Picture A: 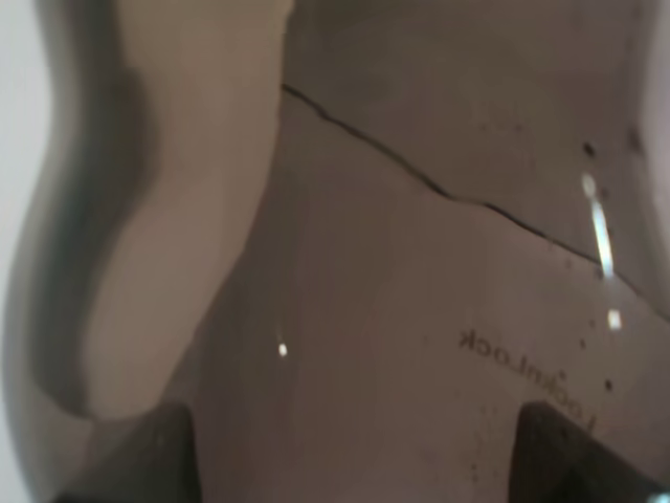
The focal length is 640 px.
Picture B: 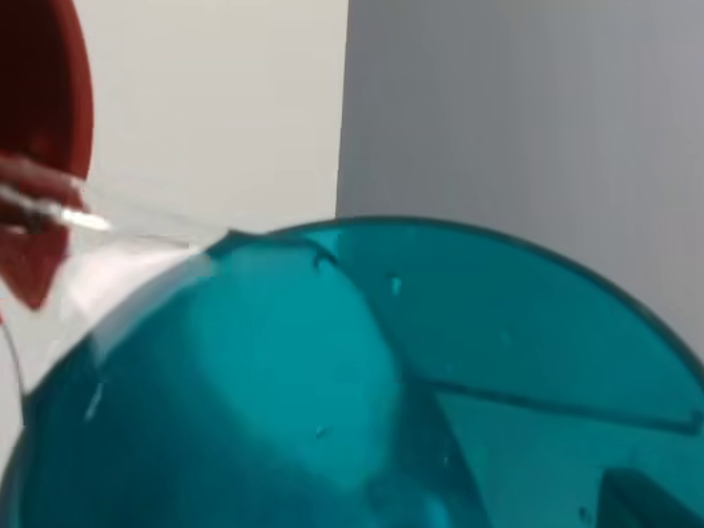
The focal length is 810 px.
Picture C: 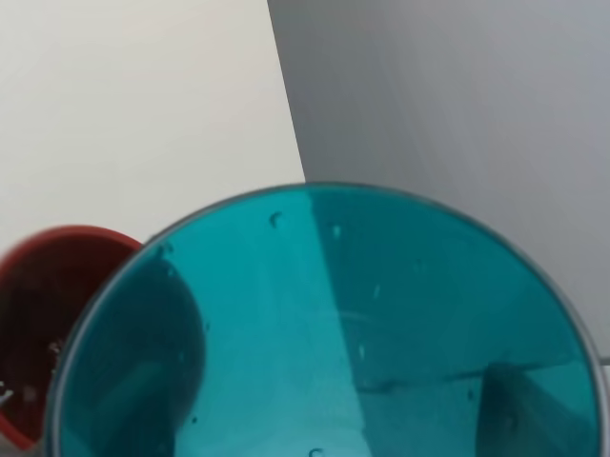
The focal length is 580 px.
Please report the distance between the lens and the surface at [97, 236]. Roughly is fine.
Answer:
9 inches
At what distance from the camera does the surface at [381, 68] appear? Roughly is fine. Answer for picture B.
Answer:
16 inches
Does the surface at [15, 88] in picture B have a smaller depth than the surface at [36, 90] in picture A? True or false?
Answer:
True
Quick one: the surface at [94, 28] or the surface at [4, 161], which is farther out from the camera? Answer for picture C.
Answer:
The surface at [94, 28]
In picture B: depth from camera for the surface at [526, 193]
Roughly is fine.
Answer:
15 inches
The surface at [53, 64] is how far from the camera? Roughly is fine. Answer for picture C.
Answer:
12 inches
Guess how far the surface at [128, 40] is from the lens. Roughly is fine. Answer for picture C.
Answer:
13 inches
